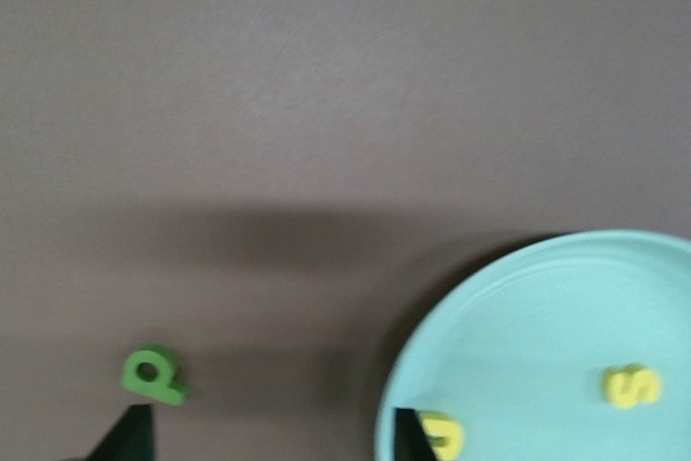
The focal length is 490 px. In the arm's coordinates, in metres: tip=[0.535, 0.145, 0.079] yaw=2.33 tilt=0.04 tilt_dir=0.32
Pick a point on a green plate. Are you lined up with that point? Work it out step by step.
Green plate: at (559, 323)
Where the gripper would land: (289, 340)
Gap right in the picture: about 0.132 m
Gap up in the picture: about 0.010 m
Picture right, in the arm's axes = (cos(yaw), sin(yaw)) = (cos(2.33), sin(2.33)) = (-0.688, 0.725)
Picture up, in the arm's axes = (-sin(yaw), cos(yaw)) = (-0.725, -0.688)
Move = gap right * picture right + gap up * picture up = 0.132 * (-0.688, 0.725) + 0.010 * (-0.725, -0.688) = (-0.098, 0.089) m
New position = tip + move = (0.535, 0.145) + (-0.098, 0.089) = (0.437, 0.234) m
Length of the move = sqrt((-0.098)^2 + 0.089^2) = 0.132 m
Lined up (within 0.02 m)? 0.132 >= 0.02, so no
